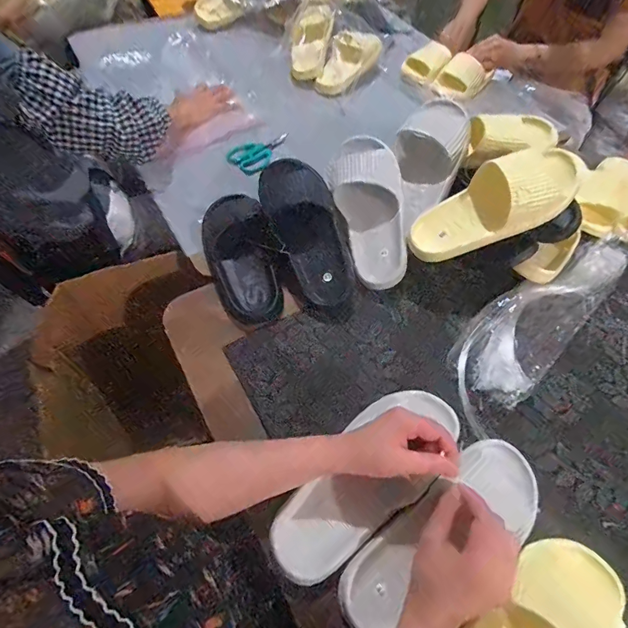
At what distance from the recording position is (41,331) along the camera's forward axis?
0.661m

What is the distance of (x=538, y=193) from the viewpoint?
53.3 cm

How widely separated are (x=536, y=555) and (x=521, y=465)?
0.097 metres

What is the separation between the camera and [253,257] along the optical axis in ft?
2.002

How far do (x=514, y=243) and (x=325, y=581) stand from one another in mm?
510

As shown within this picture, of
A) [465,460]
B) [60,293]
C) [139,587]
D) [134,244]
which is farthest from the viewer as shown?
[134,244]

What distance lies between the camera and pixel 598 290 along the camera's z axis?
64.1cm

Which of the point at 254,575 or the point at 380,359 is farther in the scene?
the point at 380,359

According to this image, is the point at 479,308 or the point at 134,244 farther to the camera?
the point at 134,244

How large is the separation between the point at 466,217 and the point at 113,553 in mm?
580

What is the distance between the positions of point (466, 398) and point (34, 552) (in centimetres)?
49.1

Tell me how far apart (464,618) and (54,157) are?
82.3cm

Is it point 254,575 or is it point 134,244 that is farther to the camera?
point 134,244

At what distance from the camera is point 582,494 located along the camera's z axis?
1.575 feet

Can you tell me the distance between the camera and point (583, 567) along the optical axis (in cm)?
42.2

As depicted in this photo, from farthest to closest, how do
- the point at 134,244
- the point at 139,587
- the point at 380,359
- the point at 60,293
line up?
the point at 134,244 > the point at 60,293 > the point at 380,359 > the point at 139,587

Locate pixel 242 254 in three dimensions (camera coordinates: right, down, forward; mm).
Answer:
(-116, -96, 617)

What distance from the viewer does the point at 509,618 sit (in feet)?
1.260

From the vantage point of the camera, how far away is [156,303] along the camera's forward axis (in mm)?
732

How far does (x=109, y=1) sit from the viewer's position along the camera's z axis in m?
1.129

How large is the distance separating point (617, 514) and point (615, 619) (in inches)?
4.79

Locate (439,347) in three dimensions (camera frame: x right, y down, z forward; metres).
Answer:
(0.190, 0.051, 0.575)

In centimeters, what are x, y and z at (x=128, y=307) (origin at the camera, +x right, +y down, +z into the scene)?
(-34.7, -1.2, 71.4)
